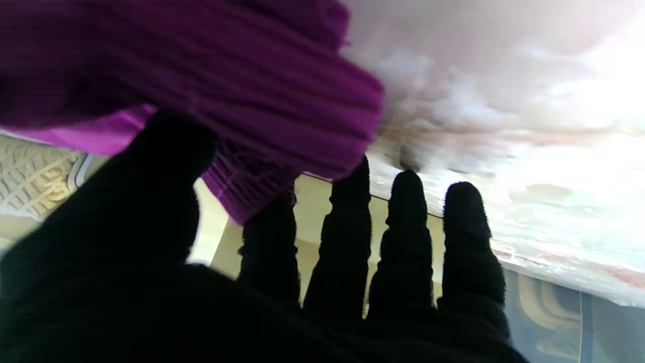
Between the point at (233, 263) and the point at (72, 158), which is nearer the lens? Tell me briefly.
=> The point at (233, 263), I think.
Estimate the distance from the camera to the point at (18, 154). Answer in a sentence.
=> Its depth is about 579 millimetres.
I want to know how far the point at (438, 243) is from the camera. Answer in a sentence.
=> The depth is 250 millimetres.
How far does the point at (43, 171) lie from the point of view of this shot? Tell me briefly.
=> Roughly 580 millimetres.
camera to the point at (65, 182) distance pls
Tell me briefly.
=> Approximately 585 millimetres.
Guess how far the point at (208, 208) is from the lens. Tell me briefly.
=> Close to 625 millimetres.
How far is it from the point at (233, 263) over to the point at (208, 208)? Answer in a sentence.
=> They're about 431 millimetres apart.
